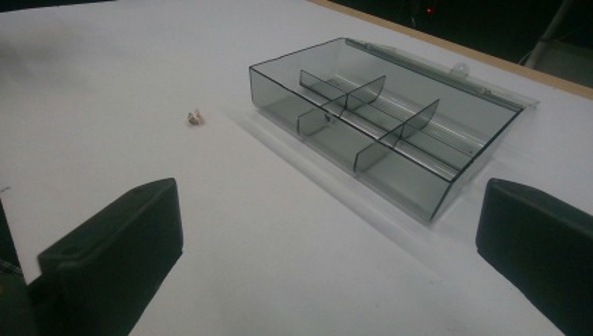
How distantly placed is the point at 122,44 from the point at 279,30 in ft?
0.702

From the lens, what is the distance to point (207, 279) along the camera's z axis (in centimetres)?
16.2

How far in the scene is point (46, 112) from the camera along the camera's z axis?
266 mm

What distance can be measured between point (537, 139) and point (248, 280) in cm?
28.8

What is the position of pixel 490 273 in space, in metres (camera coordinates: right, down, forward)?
(0.113, 0.062, 0.176)

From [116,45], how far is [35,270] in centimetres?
31.6

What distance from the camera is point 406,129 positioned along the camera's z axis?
0.248 meters

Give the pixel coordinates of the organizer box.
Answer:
(381, 126)

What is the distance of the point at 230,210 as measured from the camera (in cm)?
19.8

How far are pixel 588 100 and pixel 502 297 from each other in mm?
312

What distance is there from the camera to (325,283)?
0.544 ft

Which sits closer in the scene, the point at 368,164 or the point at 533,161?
the point at 368,164

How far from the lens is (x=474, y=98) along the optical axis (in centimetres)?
24.8

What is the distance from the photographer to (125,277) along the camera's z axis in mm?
62

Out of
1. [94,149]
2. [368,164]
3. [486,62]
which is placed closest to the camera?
[368,164]

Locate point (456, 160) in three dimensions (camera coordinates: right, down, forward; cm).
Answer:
(12.7, -0.6, 23.9)

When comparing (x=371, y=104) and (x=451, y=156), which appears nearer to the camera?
(x=451, y=156)

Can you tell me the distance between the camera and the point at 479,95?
0.806ft
